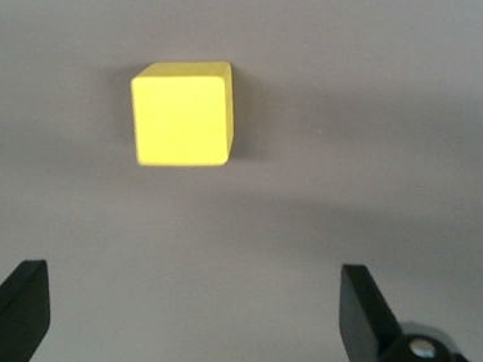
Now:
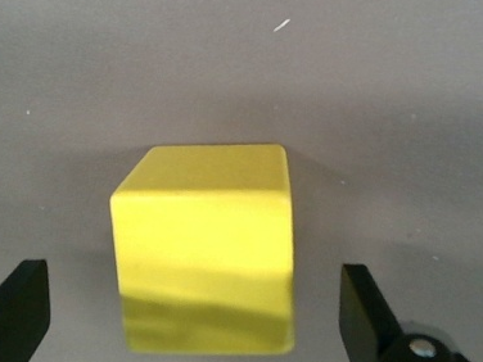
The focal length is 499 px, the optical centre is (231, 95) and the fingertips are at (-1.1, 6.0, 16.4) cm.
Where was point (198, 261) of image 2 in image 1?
[178, 119]
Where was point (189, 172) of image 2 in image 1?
[175, 69]
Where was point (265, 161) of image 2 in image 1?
[217, 66]
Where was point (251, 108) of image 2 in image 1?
[211, 40]
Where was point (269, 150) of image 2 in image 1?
[220, 63]
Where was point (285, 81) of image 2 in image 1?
[231, 24]
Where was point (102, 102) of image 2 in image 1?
[123, 34]
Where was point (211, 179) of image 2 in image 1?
[186, 73]
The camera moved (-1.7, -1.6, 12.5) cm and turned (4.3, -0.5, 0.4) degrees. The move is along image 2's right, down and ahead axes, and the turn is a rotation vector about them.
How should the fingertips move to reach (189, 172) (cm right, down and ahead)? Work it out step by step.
Same point in image 1: (175, 69)
Lens distortion: small
Without the rotation = (175, 69) rotated by (-4.3, 0.5, -0.4) degrees = (179, 107)
Disparity in y = 107 - 172 = -65 px
Pixels from centre = 107 - 95 = 12 px
Depth = (focal length × move down - pixels from centre × move ahead) / disparity = (499 × (-1.6) - 12 × 12.5) / (-65) = (-798.4 - 150) / (-65) = -948.4 / (-65) = 14.6 cm
Right of the camera = (x - centre x) × depth / focal length = (189 - 231) × 14.6 / 499 = -1.2 cm
Down from the camera = (y - centre y) × depth / focal length = (172 - 95) × 14.6 / 499 = 2.3 cm
From the fingertips = (right, down, depth) - fingertips = (-1.2, 2.3, 14.6) - (-1.1, 6.0, 16.4) = (-0.1, -3.7, -1.8) cm
Would closing now pinch that exact spot? no
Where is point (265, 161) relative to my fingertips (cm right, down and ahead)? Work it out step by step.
Same point in image 1: (217, 66)
Lens distortion: small
Without the rotation = (217, 66) rotated by (-4.3, 0.5, -0.4) degrees = (221, 104)
Disparity in y = 104 - 161 = -57 px
Pixels from centre = 104 - 95 = 9 px
Depth = (focal length × move down - pixels from centre × move ahead) / disparity = (499 × (-1.6) - 9 × 12.5) / (-57) = (-798.4 - 112.5) / (-57) = -910.9 / (-57) = 16.0 cm
Right of the camera = (x - centre x) × depth / focal length = (265 - 231) × 16.0 / 499 = 1.1 cm
Down from the camera = (y - centre y) × depth / focal length = (161 - 95) × 16.0 / 499 = 2.1 cm
From the fingertips = (right, down, depth) - fingertips = (1.1, 2.1, 16.0) - (-1.1, 6.0, 16.4) = (2.2, -3.9, -0.4) cm
Would closing now pinch that exact spot? no
